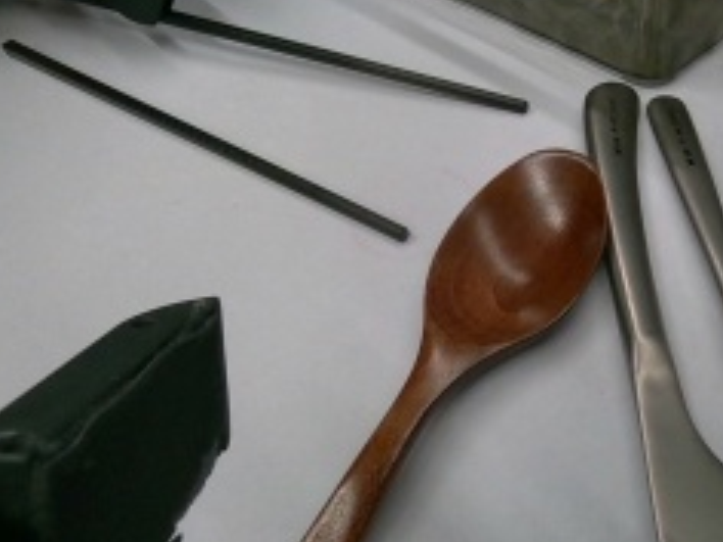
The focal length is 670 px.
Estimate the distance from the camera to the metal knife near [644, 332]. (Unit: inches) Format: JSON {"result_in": 6.0}
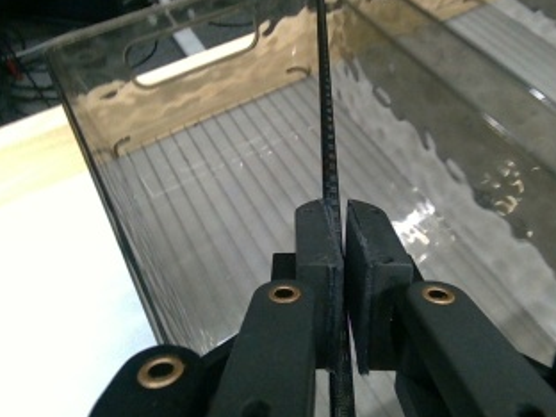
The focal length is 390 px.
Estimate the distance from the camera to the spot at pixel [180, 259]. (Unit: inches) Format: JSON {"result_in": 8.6}
